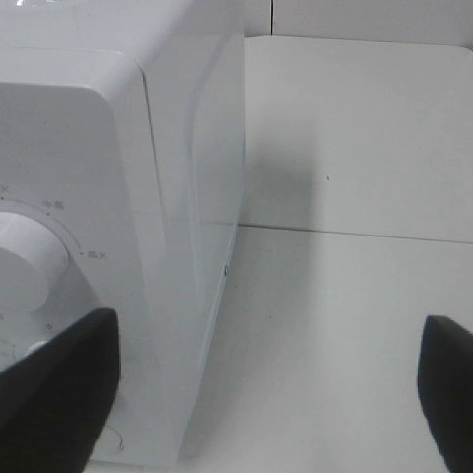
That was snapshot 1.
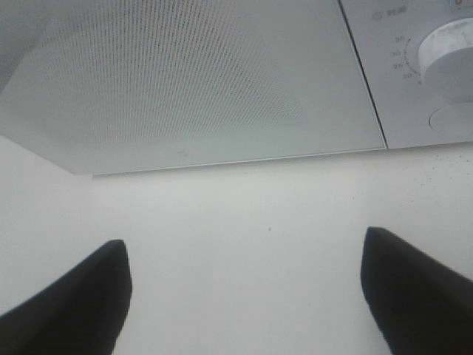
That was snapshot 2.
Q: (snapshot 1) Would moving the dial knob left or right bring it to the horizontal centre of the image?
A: right
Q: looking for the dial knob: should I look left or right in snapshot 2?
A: right
